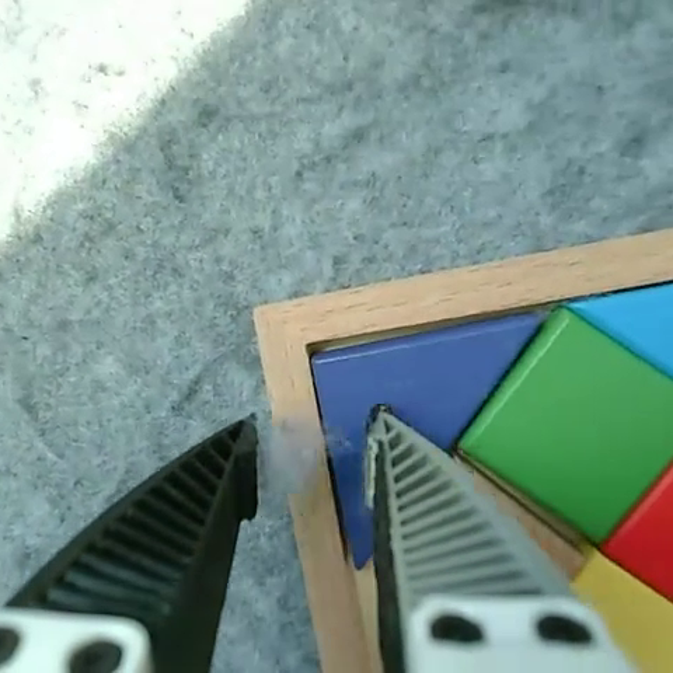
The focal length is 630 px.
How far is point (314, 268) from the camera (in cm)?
13.9
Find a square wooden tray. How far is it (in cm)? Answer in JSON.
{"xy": [296, 328], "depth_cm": 13.4}
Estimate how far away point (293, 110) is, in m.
0.136
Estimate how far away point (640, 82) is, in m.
0.126
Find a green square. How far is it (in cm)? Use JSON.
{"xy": [582, 424], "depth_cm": 12.6}
